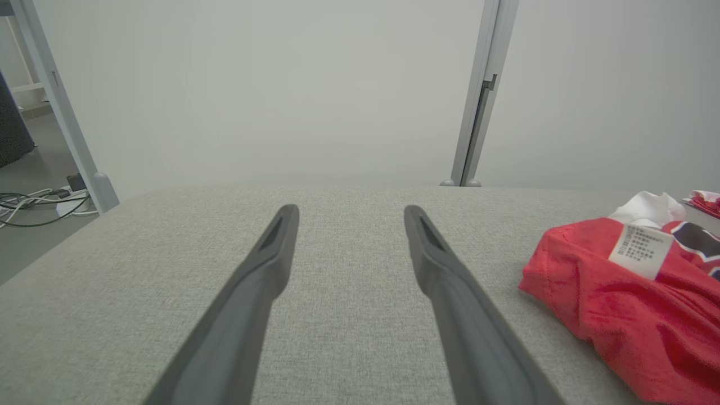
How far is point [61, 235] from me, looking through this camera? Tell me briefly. About 0.884 m.
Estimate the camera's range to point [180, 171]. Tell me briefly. 0.733 m, roughly.
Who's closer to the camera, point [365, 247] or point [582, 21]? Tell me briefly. Point [365, 247], I think.
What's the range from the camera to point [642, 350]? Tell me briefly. Roughly 0.149 m from the viewpoint.
